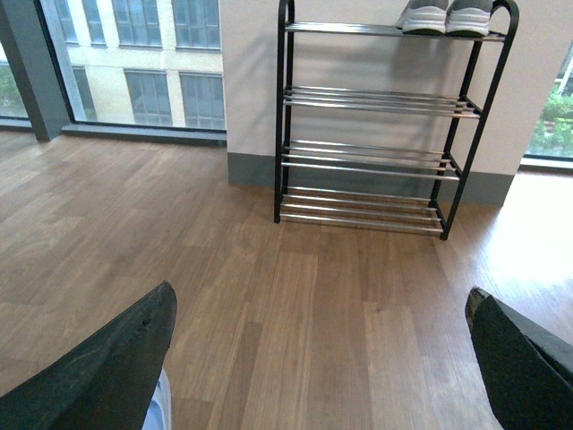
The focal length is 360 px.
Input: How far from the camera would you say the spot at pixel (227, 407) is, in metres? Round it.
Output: 0.59
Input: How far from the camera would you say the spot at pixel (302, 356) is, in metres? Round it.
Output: 0.67
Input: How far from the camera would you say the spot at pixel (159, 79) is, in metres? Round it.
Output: 1.58
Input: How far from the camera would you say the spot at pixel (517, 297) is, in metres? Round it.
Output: 0.81
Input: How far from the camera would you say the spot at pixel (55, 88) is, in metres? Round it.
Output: 1.54
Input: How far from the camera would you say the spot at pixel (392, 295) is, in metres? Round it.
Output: 0.82
